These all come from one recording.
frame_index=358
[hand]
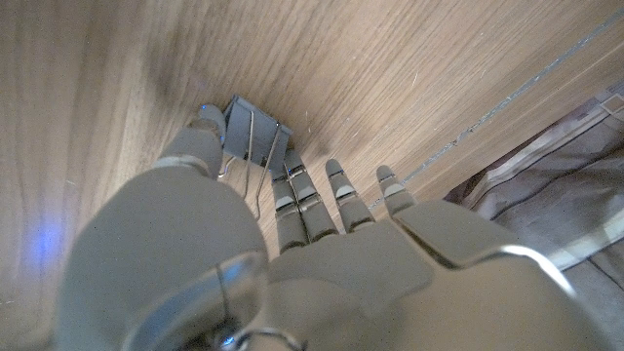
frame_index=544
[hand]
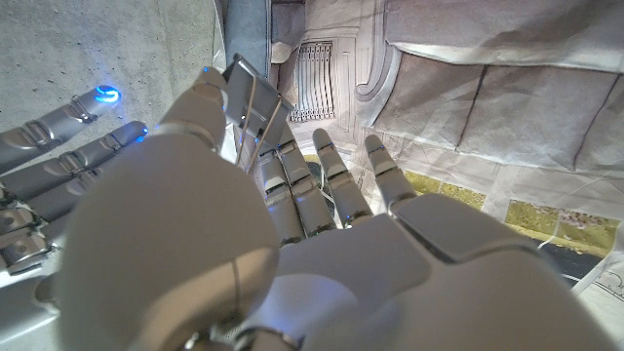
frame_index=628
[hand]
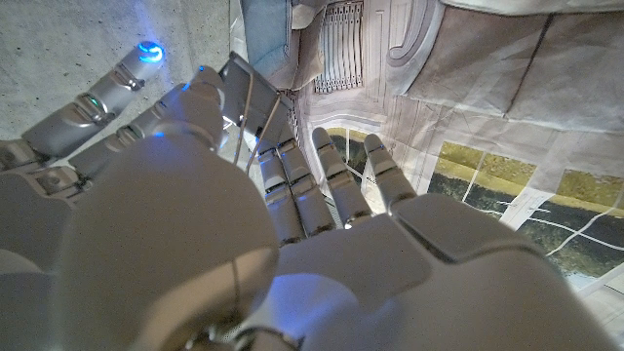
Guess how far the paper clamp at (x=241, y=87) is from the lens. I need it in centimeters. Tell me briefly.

Estimated at 13.1 centimetres.

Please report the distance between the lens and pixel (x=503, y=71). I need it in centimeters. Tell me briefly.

Looks like 38.4 centimetres.

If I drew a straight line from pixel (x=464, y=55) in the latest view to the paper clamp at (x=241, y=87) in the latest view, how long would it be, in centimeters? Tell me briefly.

Roughly 48.3 centimetres.

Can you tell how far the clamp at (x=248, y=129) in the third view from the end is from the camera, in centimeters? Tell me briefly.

About 13.5 centimetres from the camera.

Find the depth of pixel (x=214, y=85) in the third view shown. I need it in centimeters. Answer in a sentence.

The camera is 10.3 centimetres from pixel (x=214, y=85) in the third view shown.

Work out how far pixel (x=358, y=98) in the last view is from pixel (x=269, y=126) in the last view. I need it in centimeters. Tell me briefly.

Somewhere around 51.4 centimetres.

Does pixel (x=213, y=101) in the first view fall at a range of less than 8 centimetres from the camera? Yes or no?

No

